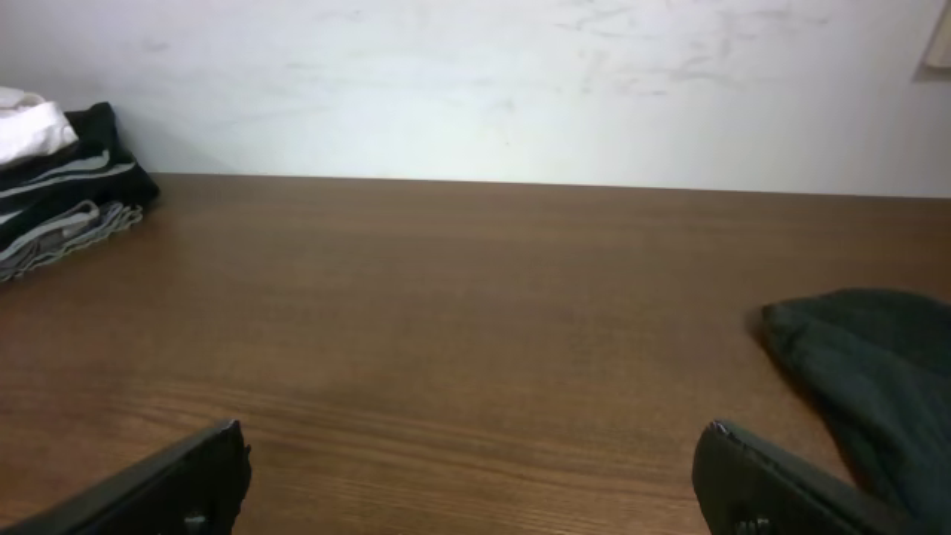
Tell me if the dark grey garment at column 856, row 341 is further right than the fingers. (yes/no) yes
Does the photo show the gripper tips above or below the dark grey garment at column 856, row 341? below
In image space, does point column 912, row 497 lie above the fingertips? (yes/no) no
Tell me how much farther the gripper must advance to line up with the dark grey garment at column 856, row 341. 21.9 centimetres
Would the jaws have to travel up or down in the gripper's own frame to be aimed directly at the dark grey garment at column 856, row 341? down
